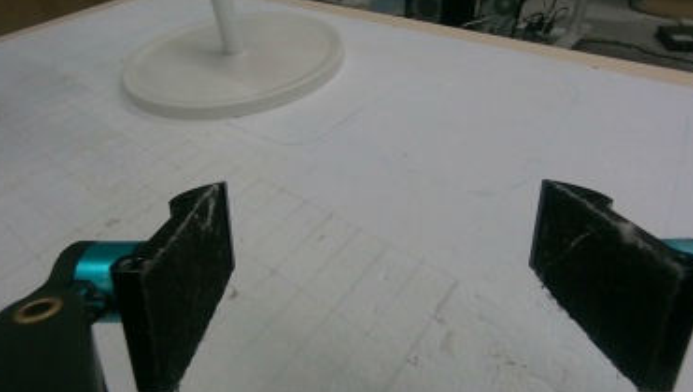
Along the viewing direction, how far away is the spot at pixel <525, 81> (inches)?
13.0 inches
Relative to the camera, is the spot at pixel <551, 96> farther off than the spot at pixel <148, 219>?
yes
Estimate the camera's range to the spot at pixel <120, 361>. (Unit: inches)
6.9 inches
Any idea how far the spot at pixel <424, 252> is from the spot at pixel <148, 219> (inches)?
6.4 inches
The spot at pixel <473, 325> — depth (inches)?
7.0 inches
depth from camera for the spot at pixel <441, 55>
(Unit: inches)
14.9 inches
Tell me the distance from the camera to the spot at pixel <424, 252>. (Unit: inches)
8.2 inches
How distant is the spot at pixel <441, 55> from the spot at pixel <525, 81> (inches)?
3.3 inches
